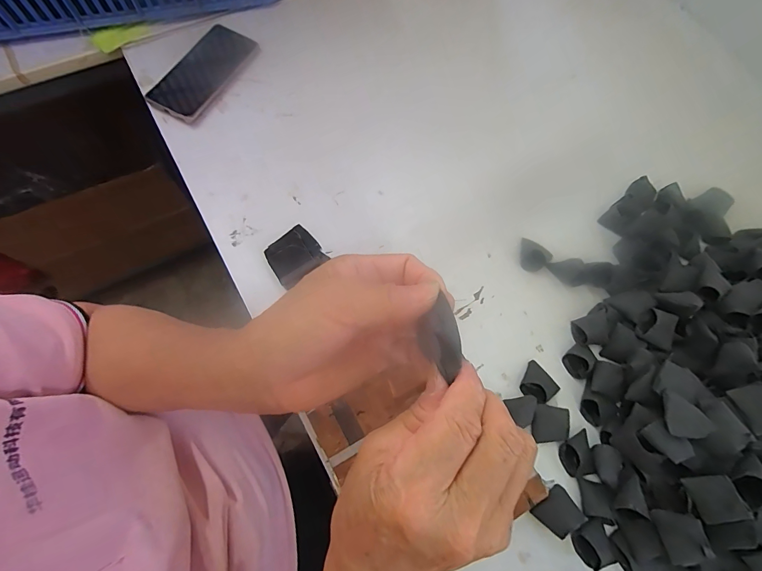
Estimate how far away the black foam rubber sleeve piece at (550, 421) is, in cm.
38.7
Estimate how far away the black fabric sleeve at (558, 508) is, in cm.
36.1
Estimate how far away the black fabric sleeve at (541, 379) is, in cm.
39.8
